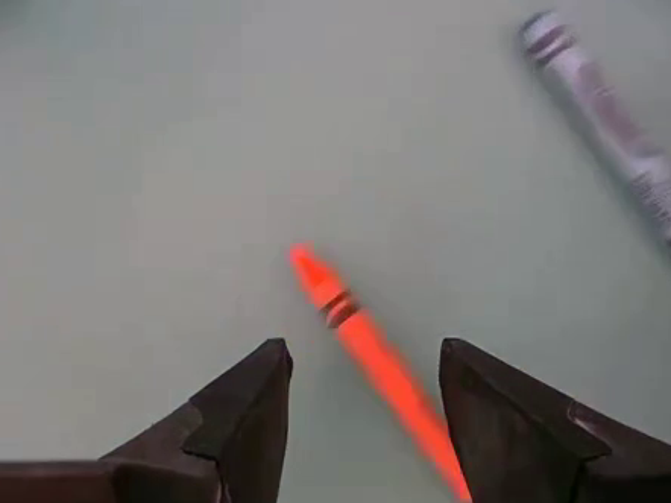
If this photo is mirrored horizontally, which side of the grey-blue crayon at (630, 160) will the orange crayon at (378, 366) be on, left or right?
right
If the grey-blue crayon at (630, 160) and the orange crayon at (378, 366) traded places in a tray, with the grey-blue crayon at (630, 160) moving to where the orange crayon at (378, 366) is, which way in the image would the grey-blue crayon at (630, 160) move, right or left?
left
